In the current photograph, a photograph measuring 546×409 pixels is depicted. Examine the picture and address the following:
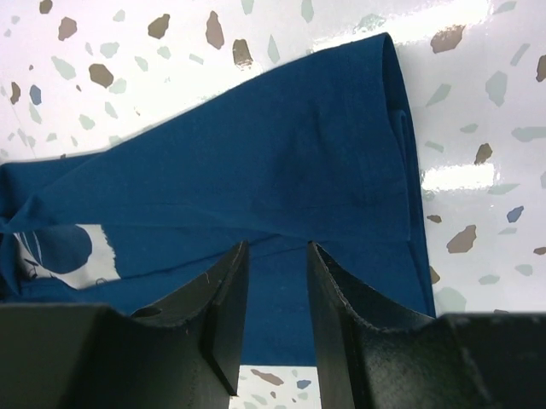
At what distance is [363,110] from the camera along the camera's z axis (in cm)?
18.8

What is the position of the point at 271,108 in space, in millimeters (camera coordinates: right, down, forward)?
(-5, -62, 205)

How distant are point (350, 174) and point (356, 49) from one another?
0.228 ft

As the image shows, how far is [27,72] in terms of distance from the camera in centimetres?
26.0

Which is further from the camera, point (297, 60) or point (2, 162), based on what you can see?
point (2, 162)

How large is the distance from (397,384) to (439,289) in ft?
0.664

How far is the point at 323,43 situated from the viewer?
0.622 ft

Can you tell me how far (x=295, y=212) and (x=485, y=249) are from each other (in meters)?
0.119

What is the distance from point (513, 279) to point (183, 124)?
0.234 m

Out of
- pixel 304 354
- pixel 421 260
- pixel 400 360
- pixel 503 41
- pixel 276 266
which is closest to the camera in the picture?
pixel 400 360

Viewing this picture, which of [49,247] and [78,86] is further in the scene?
[49,247]

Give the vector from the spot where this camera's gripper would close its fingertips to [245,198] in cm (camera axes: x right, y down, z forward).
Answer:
(-2.2, -2.5, 7.5)

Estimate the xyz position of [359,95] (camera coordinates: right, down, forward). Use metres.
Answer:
(0.044, -0.063, 0.185)

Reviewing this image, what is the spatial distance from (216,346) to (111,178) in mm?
227

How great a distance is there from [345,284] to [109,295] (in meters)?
0.298

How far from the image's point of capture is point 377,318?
69 mm

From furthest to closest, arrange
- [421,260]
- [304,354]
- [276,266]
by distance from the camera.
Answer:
[304,354] > [276,266] > [421,260]

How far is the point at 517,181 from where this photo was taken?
18.6 cm

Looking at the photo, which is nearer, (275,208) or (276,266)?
(275,208)

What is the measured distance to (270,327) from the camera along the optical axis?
10.84 inches

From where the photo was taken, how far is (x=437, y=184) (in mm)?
199

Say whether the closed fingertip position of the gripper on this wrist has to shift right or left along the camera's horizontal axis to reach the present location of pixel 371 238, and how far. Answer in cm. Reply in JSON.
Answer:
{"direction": "right", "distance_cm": 5.9}

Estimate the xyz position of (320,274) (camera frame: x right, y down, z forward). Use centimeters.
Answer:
(1.3, 2.0, 10.6)

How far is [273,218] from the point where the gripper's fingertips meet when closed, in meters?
0.074

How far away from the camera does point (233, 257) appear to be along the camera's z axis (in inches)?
4.76

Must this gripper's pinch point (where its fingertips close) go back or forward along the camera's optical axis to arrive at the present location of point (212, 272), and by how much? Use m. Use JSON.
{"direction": "back", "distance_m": 0.043}

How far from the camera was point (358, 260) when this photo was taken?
22.9cm
